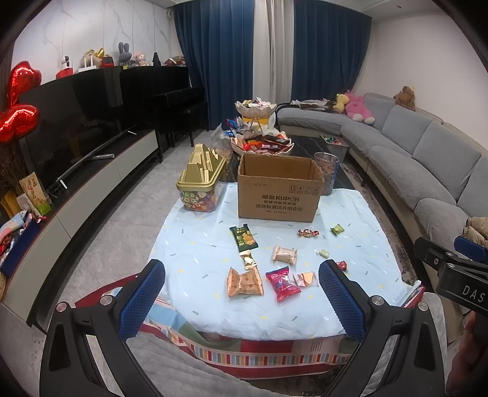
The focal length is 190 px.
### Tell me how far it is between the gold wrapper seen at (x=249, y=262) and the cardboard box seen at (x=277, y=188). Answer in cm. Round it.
20

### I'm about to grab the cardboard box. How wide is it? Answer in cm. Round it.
23

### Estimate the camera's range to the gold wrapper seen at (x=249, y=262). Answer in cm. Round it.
44

